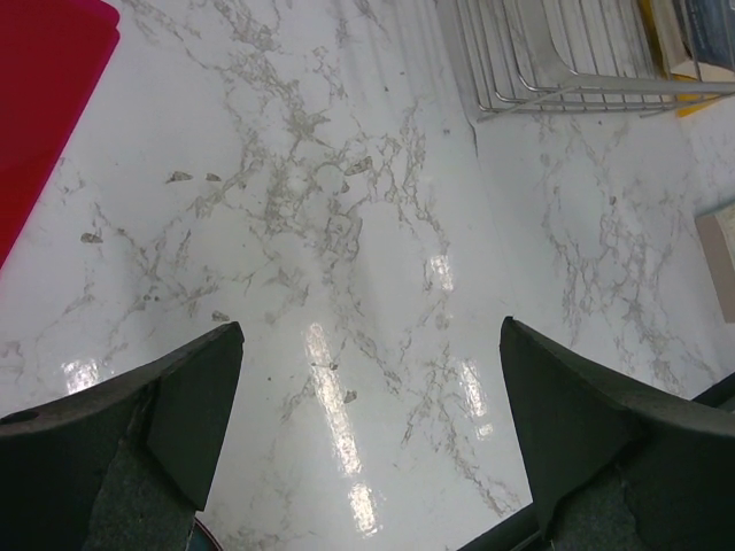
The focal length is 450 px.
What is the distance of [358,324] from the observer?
0.32 m

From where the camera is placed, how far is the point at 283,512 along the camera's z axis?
28.7 centimetres

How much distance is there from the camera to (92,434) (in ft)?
0.23

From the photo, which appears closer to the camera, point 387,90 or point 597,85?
point 597,85

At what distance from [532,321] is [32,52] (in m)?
0.40

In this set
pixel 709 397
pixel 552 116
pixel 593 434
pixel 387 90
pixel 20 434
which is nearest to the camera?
pixel 20 434

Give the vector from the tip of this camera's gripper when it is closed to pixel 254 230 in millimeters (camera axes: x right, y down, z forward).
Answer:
(-78, -50, 150)

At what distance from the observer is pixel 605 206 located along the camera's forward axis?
0.45 metres

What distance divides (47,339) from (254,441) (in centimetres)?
13.1

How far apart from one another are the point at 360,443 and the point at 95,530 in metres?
0.26

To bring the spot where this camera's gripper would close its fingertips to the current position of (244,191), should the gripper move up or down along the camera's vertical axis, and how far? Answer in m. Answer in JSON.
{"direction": "up", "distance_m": 0.076}

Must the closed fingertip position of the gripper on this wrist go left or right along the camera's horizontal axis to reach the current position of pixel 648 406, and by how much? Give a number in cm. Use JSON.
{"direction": "right", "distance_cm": 5.0}

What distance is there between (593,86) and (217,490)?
0.36 meters

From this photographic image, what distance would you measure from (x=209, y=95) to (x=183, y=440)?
0.26m

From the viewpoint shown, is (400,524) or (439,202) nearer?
(400,524)

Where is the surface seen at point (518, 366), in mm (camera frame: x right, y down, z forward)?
(42, 26, 130)

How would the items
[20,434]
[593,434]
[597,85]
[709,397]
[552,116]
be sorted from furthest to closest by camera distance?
[709,397] → [552,116] → [597,85] → [593,434] → [20,434]

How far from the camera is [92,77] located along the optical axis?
10.49 inches

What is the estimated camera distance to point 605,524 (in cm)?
8.2

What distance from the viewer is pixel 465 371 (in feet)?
1.18

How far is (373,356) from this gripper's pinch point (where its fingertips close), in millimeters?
180

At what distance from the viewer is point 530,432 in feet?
0.40

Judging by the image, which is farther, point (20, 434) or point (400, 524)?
point (400, 524)

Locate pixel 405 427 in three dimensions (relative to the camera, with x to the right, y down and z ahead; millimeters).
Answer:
(23, 111, 330)

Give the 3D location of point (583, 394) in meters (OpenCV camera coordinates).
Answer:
(0.042, 0.023, 0.089)

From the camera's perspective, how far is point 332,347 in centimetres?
31.3

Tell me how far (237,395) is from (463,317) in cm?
18.2
